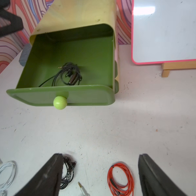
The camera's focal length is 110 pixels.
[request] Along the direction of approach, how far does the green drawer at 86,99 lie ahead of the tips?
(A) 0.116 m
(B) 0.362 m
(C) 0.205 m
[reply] (A)
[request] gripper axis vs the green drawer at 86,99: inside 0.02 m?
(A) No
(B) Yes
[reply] (A)
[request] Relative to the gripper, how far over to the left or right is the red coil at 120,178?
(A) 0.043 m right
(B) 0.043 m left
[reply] (A)
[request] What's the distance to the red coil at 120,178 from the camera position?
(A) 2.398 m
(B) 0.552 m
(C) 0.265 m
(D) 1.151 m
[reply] (C)
